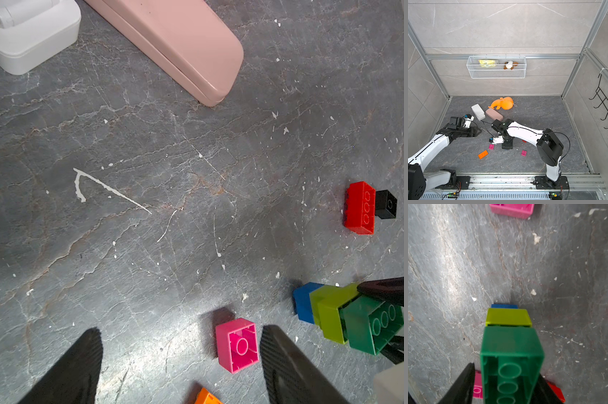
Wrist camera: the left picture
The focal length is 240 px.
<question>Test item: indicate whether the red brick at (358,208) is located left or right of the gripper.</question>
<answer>right</answer>
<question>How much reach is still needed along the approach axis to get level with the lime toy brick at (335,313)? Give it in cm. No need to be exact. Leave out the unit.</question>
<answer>9</answer>
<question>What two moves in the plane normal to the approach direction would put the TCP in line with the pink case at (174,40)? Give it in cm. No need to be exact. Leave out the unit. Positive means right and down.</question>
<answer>[-1, -11]</answer>
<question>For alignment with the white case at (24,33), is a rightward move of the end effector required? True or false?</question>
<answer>false</answer>
